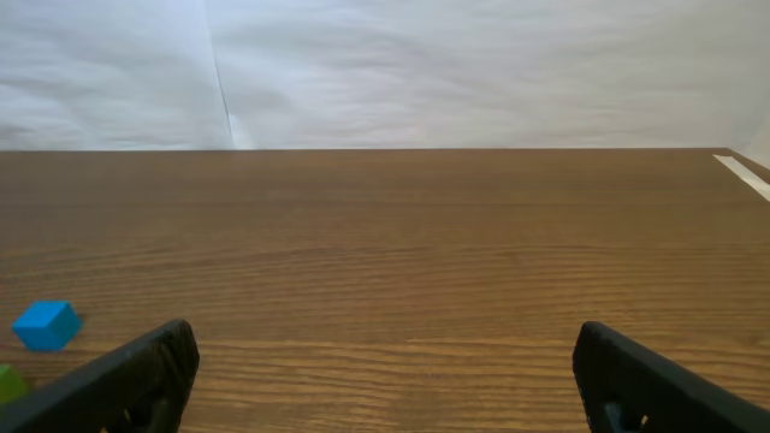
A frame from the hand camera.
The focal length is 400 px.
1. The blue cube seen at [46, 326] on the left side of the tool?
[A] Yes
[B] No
A
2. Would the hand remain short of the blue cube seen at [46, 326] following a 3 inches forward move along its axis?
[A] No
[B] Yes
B
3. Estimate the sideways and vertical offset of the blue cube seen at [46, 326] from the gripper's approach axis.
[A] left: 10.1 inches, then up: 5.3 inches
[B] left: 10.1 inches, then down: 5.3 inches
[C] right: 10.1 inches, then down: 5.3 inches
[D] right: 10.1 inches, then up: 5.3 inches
B
